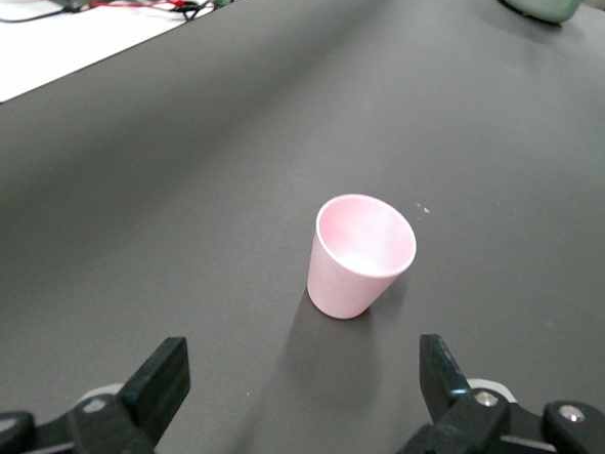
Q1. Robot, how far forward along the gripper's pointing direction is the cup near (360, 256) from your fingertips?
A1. About 166 mm.

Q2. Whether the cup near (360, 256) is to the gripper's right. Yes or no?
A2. yes

